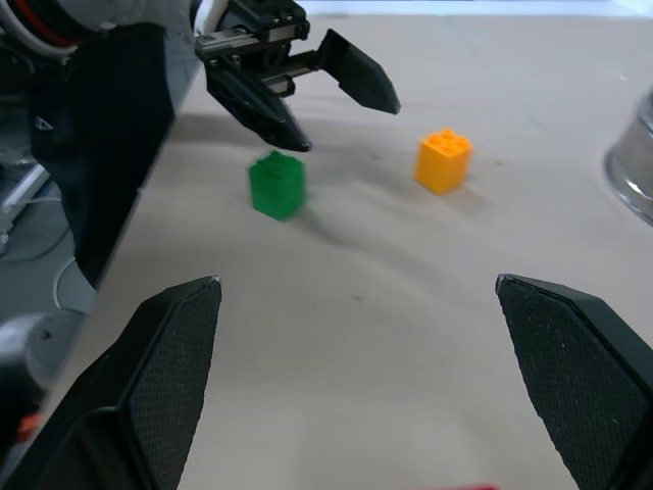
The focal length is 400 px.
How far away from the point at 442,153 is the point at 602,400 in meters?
0.261

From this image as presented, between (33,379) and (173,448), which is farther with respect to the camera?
(33,379)

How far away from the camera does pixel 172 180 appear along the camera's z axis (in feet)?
1.090

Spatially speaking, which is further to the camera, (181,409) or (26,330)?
(26,330)

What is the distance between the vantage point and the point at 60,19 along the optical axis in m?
0.254

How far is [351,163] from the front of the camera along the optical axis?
0.353m

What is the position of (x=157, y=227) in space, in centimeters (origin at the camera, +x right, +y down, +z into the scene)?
(-11.9, -1.3, 29.2)

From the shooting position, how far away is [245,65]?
0.269 meters

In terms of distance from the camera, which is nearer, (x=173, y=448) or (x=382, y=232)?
(x=173, y=448)

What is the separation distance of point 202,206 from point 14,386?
229 mm

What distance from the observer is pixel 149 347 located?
0.065m

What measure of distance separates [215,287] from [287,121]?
160 millimetres

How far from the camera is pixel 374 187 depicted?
1.085 ft

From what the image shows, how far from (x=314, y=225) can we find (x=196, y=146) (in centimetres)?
15.1

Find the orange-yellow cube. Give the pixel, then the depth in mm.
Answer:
(444, 159), 306 mm

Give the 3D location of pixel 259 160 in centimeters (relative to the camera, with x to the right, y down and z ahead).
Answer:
(-4.3, -5.9, 28.3)

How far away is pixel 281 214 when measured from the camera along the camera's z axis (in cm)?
29.6

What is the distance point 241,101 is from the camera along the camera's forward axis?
0.237m

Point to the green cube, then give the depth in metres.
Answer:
(277, 184), 0.275 metres
